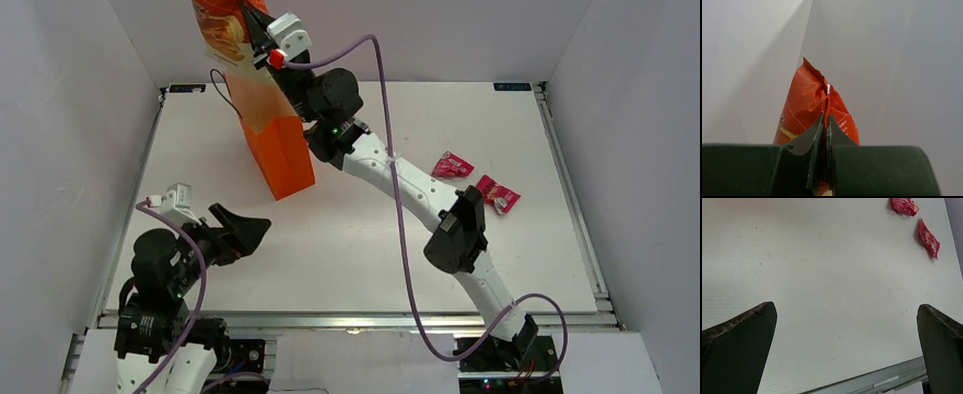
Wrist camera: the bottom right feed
Is the separation between point (x=704, y=264) and the camera under 0.21 meters? Format: JSON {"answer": false}
Between point (x=951, y=288) and point (x=784, y=204), which is further from where the shot was taken? Format: JSON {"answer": "point (x=951, y=288)"}
For my depth test, please say which of point (x=851, y=337) and point (x=888, y=292) is the farther object. Format: JSON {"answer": "point (x=888, y=292)"}
